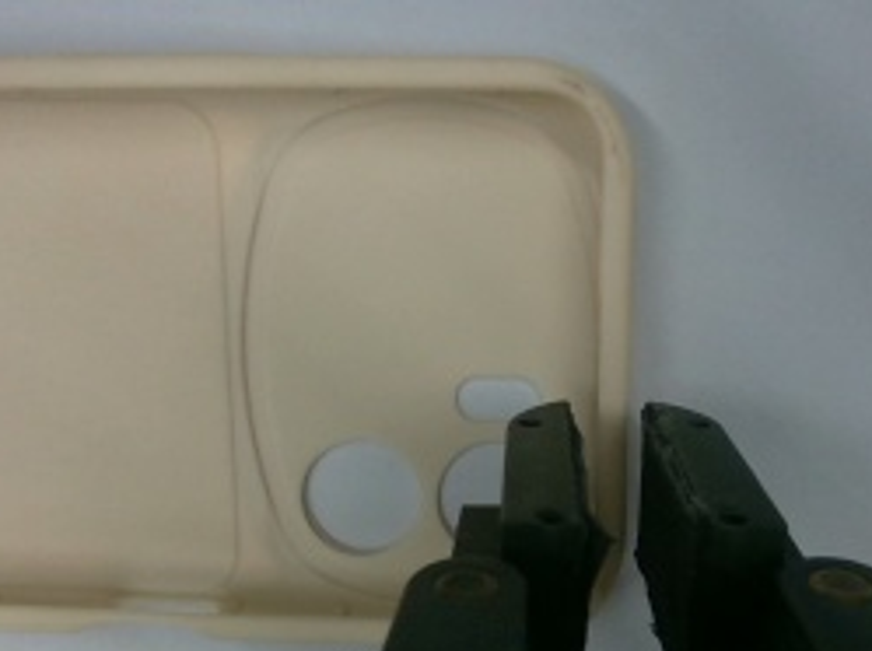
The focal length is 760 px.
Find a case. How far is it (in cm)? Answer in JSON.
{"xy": [204, 288], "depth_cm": 11.4}
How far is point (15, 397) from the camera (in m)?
0.117
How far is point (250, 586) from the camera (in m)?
0.122
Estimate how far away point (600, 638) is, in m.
0.121
